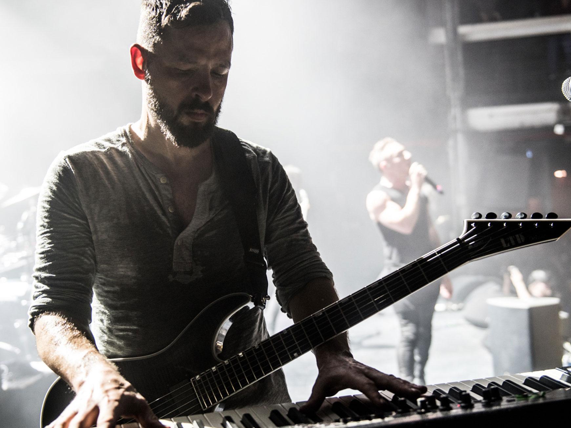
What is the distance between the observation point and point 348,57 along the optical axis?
7828 millimetres

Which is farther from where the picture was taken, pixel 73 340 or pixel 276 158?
pixel 276 158

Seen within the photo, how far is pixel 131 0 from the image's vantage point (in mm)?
5802

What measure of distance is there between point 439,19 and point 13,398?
783 centimetres

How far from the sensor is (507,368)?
16.8ft

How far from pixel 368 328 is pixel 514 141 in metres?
3.91

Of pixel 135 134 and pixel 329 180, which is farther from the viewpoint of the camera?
pixel 329 180

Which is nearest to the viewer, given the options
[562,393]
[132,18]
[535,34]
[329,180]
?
[562,393]

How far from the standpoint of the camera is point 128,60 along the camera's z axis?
6.11 meters

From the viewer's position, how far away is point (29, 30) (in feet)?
19.0

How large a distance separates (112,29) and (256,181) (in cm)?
458

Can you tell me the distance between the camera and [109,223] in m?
1.88

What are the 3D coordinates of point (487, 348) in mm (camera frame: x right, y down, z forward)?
(2403, 1608, 6756)

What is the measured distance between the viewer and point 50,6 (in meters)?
5.76

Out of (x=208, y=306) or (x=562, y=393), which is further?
(x=208, y=306)

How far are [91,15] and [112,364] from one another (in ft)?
17.0

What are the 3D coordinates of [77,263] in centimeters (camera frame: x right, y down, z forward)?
(-63, 15, 174)

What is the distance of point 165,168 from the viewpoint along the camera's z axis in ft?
6.66

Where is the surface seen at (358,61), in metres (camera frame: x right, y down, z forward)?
(1.02, -2.13, 7.91)

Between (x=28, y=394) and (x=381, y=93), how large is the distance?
5.87 meters

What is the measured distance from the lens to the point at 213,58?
188 cm

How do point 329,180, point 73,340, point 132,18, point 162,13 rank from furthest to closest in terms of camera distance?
point 329,180
point 132,18
point 162,13
point 73,340

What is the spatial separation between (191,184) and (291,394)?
156 inches
